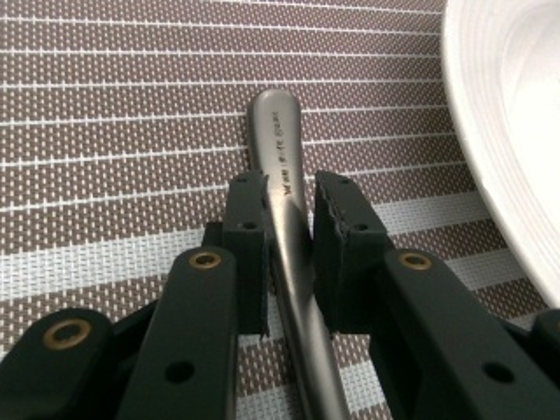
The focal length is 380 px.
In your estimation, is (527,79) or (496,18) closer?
(496,18)

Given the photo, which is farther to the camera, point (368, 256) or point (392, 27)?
point (392, 27)

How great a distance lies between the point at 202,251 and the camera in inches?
2.90

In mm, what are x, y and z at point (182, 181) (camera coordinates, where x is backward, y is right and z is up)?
(-111, -29, 9)

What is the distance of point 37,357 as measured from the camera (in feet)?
0.17

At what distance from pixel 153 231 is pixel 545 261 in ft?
0.33

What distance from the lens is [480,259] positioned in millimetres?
132

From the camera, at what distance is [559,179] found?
5.78 inches

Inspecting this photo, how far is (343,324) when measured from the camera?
8.1 centimetres

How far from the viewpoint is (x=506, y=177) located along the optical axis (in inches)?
3.96

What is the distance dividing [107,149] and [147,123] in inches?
0.58

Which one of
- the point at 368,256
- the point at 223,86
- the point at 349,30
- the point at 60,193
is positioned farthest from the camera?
the point at 349,30

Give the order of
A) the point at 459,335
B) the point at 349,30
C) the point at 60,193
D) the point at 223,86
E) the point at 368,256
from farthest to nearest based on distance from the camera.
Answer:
1. the point at 349,30
2. the point at 223,86
3. the point at 60,193
4. the point at 368,256
5. the point at 459,335

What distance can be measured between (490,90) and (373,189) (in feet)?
0.15

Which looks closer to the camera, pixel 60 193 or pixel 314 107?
pixel 60 193

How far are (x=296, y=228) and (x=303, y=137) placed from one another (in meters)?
0.04

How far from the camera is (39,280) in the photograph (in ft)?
0.30

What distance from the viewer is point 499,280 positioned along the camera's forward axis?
0.13 m

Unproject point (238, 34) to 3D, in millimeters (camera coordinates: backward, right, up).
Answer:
(-137, -15, 64)

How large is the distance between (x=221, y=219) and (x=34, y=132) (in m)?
0.06

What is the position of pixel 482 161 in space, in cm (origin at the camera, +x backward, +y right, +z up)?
(-9.7, 5.0, 1.2)

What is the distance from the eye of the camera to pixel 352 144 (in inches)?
5.27

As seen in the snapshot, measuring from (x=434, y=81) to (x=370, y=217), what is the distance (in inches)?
4.14
